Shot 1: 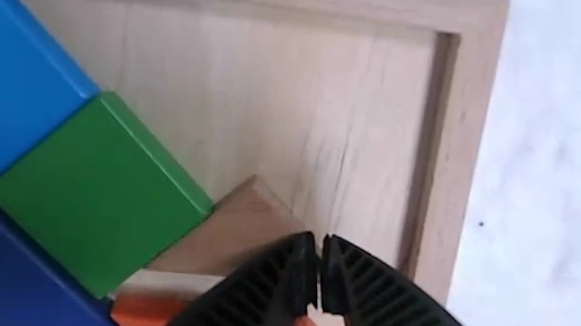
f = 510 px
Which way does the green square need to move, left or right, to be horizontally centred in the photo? Right
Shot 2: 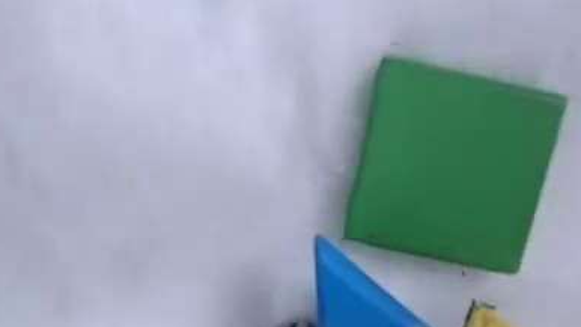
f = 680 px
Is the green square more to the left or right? Right
